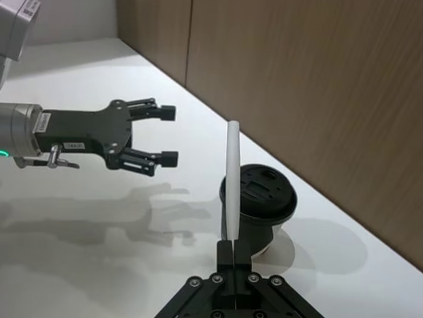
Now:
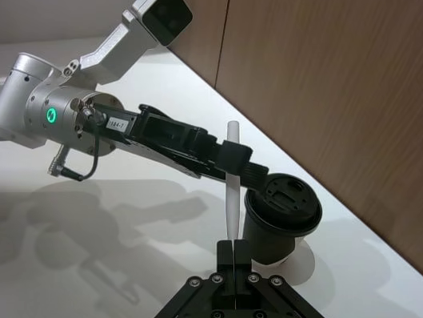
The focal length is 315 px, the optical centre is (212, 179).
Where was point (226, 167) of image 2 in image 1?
moved
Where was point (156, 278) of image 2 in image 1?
[137, 279]
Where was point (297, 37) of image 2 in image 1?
[261, 31]
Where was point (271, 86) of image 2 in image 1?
[240, 82]
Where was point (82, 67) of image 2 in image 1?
moved
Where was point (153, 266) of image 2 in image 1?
[133, 267]
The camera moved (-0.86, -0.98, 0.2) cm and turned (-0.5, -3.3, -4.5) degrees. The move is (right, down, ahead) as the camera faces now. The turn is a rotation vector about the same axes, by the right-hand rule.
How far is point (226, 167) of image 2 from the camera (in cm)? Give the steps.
Match in image 1: it moved, so can't triangulate
Estimated depth ~ 22.4 cm
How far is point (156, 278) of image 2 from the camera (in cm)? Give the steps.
Match in image 1: (137, 279)
Lens distortion: small
Corrected for the turn = (137, 279) rotated by (0.5, 3.3, 4.5) degrees = (149, 269)
Disparity in y = 269 - 278 = -9 px, too small to triangulate
Estimated depth ~ 38.3 cm
